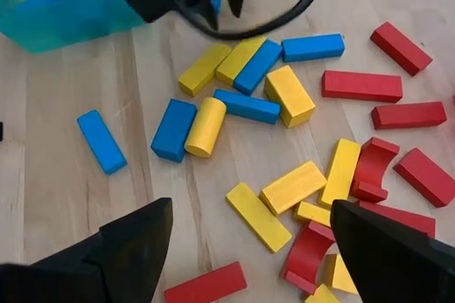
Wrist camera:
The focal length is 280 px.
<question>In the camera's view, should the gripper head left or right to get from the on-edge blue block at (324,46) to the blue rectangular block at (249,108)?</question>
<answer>Left</answer>
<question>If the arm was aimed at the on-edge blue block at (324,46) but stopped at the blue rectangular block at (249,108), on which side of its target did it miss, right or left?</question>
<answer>Left</answer>
